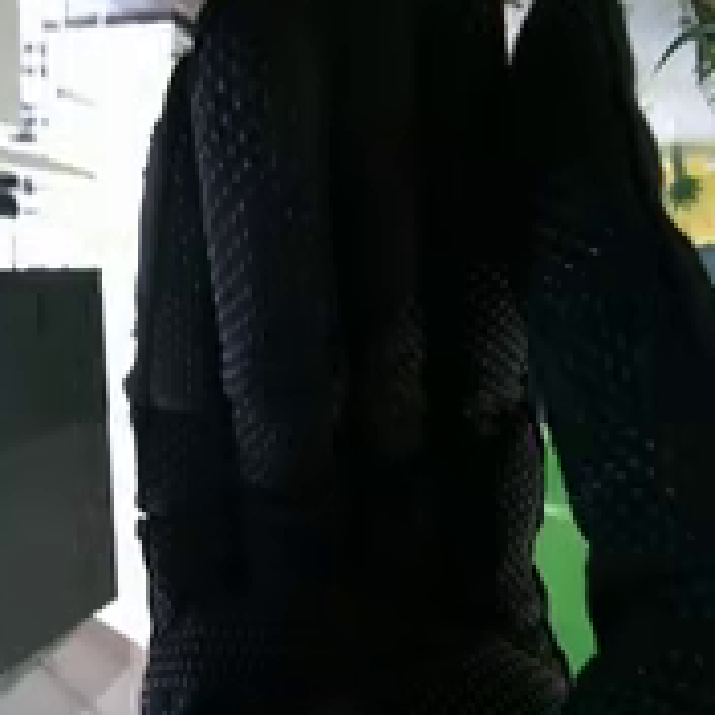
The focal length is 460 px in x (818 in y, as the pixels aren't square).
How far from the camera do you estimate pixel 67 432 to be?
2.445 feet

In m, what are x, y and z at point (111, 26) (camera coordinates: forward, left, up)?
(2.489, 1.377, 1.043)

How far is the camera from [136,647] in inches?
120.70

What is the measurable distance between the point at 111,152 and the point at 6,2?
2.952 ft

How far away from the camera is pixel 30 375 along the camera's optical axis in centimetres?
69.2

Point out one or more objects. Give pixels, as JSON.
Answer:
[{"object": "yellow flower", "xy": [708, 197]}]

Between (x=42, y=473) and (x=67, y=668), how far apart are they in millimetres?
2782

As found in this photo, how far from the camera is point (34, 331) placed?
0.700 meters

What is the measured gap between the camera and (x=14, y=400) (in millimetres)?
671

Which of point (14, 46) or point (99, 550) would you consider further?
point (14, 46)

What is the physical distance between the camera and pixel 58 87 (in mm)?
2567

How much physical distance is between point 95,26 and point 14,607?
7.991 ft

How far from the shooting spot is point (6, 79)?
65.19 inches

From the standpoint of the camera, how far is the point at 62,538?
73.5 centimetres

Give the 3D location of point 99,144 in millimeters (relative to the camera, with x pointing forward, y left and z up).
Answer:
(2539, 1473, 685)

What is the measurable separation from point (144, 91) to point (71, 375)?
202.8 cm
